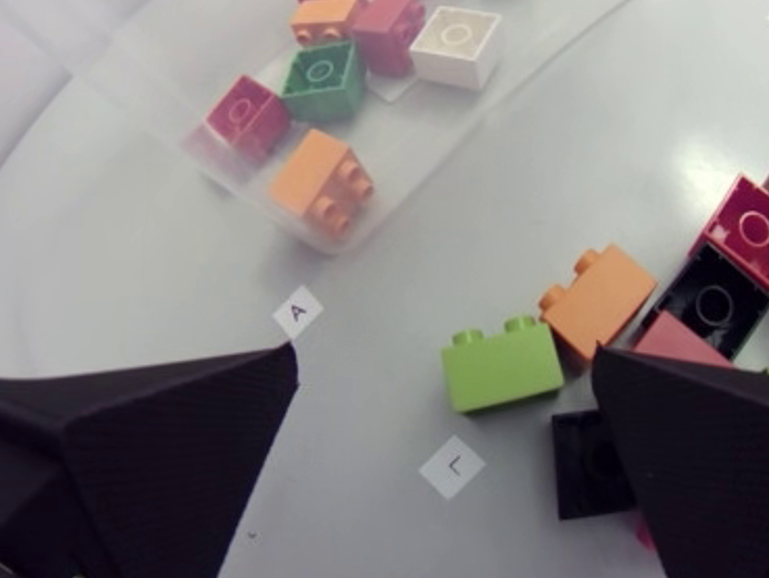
Compute the norm of the vector from the orange brick at <599, 297> to the lime brick at <501, 366>. I need it in cm. Answer in JSON. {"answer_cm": 3.4}
What depth would a depth sensor at the camera report for the orange brick at <599, 297> (cm)? Answer in JSON. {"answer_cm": 12.9}
Length of the lime brick at <501, 366> (cm)? Answer in JSON. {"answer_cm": 3.2}
How far is the lime brick at <501, 366> from me, looking through this camera (cm)? Answer in JSON. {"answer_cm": 12.6}
